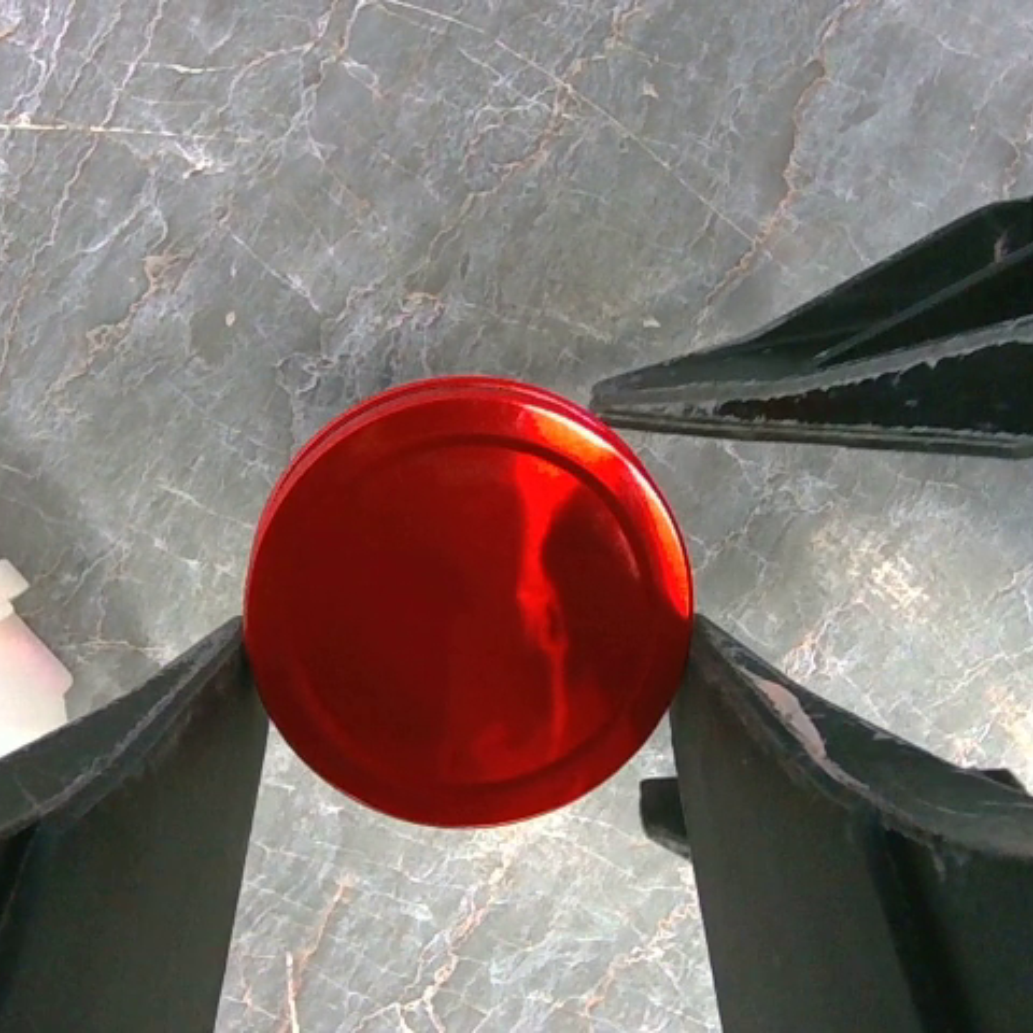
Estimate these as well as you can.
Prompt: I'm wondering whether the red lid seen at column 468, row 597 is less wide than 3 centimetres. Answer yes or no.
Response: no

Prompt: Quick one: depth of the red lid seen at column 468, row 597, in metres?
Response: Somewhere near 0.126 metres.

